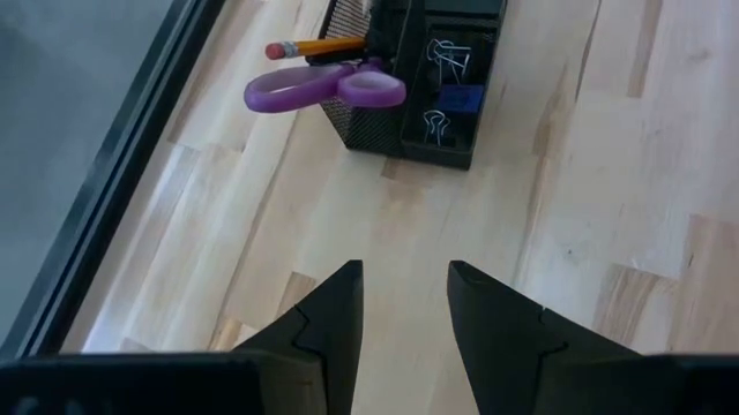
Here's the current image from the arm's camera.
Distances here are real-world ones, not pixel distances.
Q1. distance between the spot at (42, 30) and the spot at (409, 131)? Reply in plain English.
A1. Just about 224.5 centimetres.

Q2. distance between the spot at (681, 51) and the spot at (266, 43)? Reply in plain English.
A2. Just about 37.8 centimetres.

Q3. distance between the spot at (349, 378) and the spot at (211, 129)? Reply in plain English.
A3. Just about 35.3 centimetres.

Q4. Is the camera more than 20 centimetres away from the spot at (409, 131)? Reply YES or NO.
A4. YES

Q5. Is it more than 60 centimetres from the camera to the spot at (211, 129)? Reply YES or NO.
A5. NO

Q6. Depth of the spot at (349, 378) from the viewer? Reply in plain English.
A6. 8.1 centimetres from the camera.

